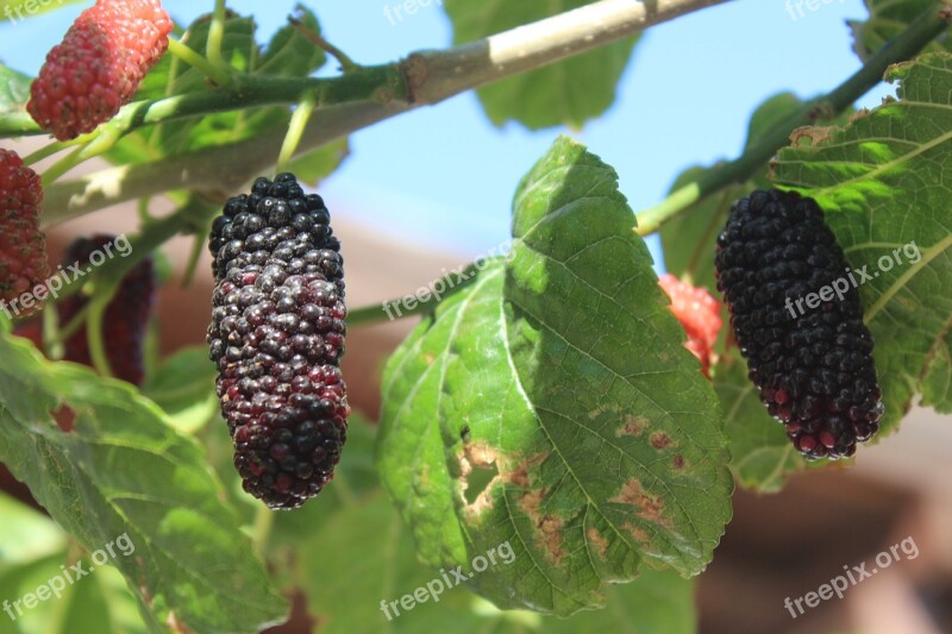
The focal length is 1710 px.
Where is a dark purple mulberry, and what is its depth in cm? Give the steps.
Pixel: (279, 340)
Edge pixels: (271, 181), (288, 507)
Apparent span = sqrt((288 - 271)^2 + (507 - 181)^2) = 326 px
Real span ≈ 2.7 cm
Distance = focal length * real span / apparent span = 1710 * 2.7 / 326 = 14.2 cm
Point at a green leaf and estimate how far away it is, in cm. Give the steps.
Pixel: (556, 409)
Edge pixels: (556, 613), (563, 138)
Apparent span = sqrt((563 - 556)^2 + (613 - 138)^2) = 475 px
Real span ≈ 4.4 cm
Distance = focal length * real span / apparent span = 1710 * 4.4 / 475 = 15.8 cm
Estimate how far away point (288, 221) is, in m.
0.148
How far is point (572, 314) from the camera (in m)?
0.156
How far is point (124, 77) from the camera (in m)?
0.145
